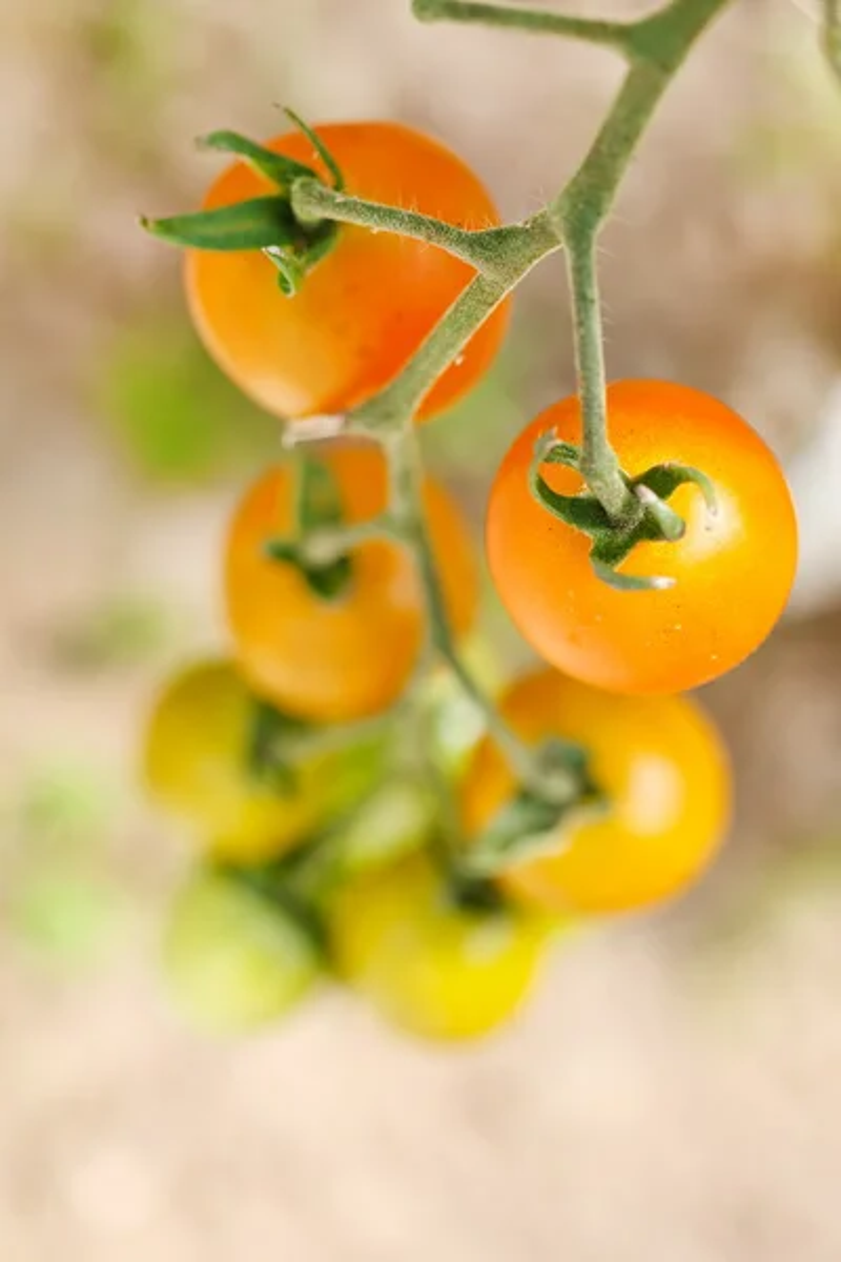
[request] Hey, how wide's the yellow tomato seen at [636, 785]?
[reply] For the yellow tomato seen at [636, 785], the width is 3.0 centimeters.
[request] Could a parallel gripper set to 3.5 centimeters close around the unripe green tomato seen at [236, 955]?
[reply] yes
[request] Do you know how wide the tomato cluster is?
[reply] Edge to edge, the tomato cluster spans 6.5 centimeters.
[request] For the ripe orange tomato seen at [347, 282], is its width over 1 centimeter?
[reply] yes
